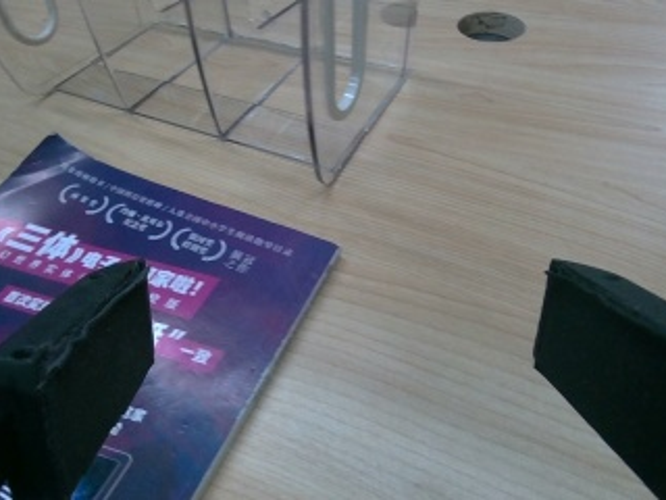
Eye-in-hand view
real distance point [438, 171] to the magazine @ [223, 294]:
5.3 inches.
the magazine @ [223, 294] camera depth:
7.7 inches.
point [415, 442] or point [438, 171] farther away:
Point [438, 171].
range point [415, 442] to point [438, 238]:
3.8 inches.
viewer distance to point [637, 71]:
12.1 inches.
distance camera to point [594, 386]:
3.3 inches.
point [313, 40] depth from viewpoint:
7.1 inches.
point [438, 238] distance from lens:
8.8 inches.
